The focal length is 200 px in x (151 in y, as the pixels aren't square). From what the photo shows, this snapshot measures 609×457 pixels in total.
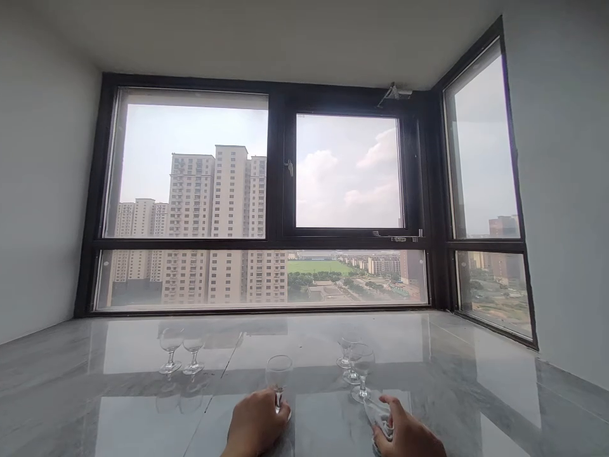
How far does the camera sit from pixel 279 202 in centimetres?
100.7

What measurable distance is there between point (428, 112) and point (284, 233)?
115.3 cm

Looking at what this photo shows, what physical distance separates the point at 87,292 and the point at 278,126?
148.2 centimetres

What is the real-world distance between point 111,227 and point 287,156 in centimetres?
107.5

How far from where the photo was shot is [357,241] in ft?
3.528

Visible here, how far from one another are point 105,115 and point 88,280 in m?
1.082

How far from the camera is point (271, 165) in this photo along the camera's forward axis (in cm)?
100.3

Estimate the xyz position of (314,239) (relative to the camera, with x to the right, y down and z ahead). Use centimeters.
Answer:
(5.4, 7.7, 104.9)

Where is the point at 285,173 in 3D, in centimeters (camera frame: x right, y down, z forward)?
(-9.7, -37.9, 102.6)

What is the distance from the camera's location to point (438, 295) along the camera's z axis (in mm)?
1046

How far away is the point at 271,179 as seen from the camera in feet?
3.287

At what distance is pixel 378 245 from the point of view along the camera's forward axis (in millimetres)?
1068

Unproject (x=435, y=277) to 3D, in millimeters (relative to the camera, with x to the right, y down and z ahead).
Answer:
(698, 349, 1061)

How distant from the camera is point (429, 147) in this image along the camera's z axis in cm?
108.4

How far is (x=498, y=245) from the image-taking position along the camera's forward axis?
3.399 ft

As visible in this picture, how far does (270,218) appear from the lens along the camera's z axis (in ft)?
3.239
